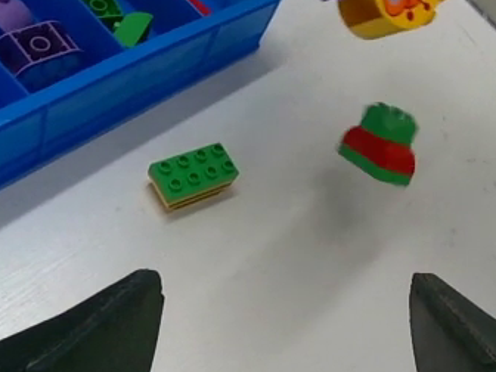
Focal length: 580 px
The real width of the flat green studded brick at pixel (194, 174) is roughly four centimetres.
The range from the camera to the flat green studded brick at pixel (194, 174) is forty-four centimetres.
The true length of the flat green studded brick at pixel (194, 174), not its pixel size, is seven centimetres.
